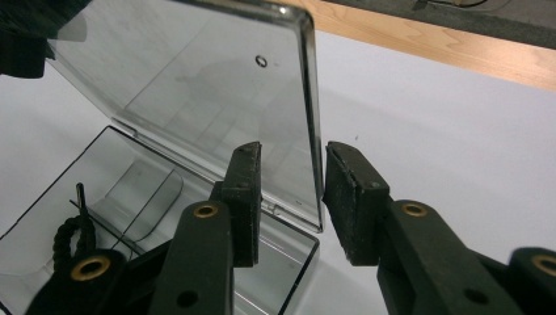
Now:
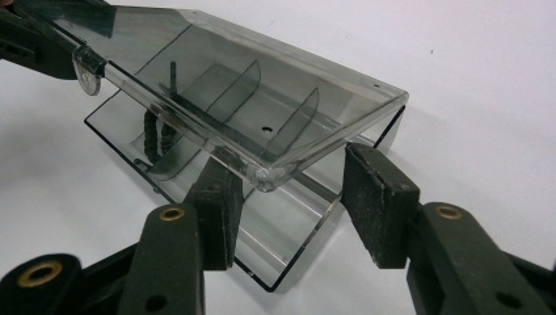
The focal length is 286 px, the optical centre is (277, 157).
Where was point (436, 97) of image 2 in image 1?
hidden
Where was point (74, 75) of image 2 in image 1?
moved
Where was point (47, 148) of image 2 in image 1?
out of view
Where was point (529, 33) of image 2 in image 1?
[445, 114]
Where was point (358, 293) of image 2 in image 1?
out of view
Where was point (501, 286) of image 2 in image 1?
on the gripper
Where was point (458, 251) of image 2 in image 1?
on the gripper
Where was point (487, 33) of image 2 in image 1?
[408, 114]
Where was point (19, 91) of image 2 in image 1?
out of view
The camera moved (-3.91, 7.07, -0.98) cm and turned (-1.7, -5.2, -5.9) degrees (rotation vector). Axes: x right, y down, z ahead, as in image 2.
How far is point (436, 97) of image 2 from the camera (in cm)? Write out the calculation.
Same point in image 1: hidden, so can't triangulate
Depth: about 20.9 cm
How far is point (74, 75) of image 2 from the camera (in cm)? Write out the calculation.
Same point in image 1: it moved, so can't triangulate
Depth: about 15.6 cm
